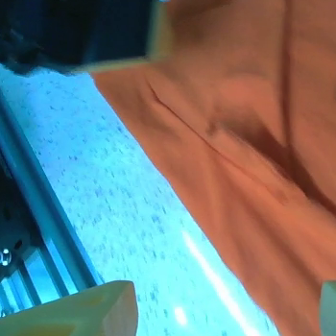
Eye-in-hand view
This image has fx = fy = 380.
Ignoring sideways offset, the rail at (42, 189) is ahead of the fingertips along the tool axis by 23 centimetres.
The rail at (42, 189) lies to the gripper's left.
